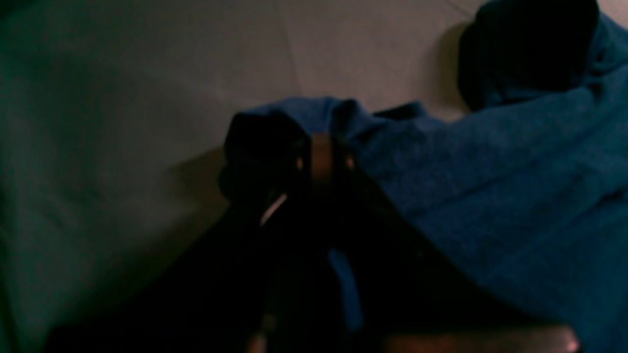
> Of the spot at pixel 319,37 and the spot at pixel 432,124, which sits deeper in the scene? Answer in JSON.
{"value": "spot at pixel 319,37"}
> Of the spot at pixel 70,78 and the spot at pixel 137,237, which sits deeper in the scene? Answer in JSON.
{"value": "spot at pixel 70,78"}
> Of the spot at pixel 418,75 and the spot at pixel 165,178, which sits deeper in the scene? Answer in JSON.
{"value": "spot at pixel 418,75"}
> How far are the spot at pixel 137,237 and the spot at pixel 319,37 from each other? [inches] Answer in JSON.
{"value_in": 5.8}
> Range to the spot at pixel 148,61? [inches] Answer in JSON.
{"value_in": 5.9}
> How far would I have to move to get from the spot at pixel 70,78 to the spot at pixel 418,75 in a straight line? [inches] Answer in JSON.
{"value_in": 7.7}
